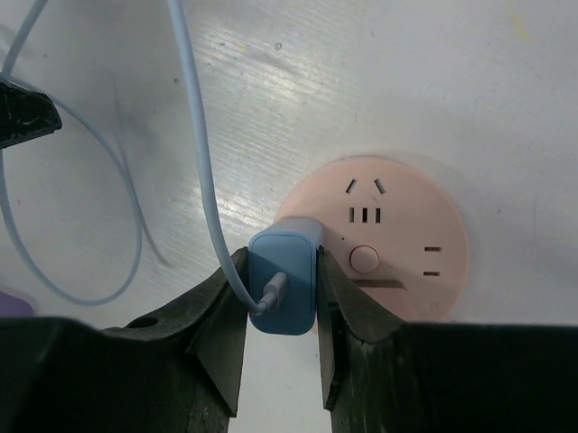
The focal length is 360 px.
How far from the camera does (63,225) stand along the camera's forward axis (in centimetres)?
22.3

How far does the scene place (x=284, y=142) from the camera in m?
0.19

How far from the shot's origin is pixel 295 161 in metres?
0.19

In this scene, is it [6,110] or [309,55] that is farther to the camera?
[309,55]

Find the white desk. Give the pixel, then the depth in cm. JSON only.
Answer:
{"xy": [470, 71], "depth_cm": 16.8}

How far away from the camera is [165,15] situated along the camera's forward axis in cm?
18.5

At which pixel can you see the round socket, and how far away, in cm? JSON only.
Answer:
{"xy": [397, 234], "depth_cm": 16.8}

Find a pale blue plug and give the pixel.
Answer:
(283, 282)

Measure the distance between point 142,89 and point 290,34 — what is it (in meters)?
0.09

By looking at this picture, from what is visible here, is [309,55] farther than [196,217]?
No

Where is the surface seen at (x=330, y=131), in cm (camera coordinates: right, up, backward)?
(1.8, 4.3, -18.4)

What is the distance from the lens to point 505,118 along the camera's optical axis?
0.17 m

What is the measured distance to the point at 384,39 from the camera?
6.72 inches

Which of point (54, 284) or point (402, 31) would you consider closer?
point (402, 31)

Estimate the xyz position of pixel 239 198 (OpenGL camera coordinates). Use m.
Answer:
(-0.032, 0.009, -0.200)

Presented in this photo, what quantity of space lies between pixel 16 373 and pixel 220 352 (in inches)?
0.79

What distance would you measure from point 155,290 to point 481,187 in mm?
197

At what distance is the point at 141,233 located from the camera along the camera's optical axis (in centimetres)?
21.5

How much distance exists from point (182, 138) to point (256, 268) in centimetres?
10.4

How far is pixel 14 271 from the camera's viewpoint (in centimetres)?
23.7
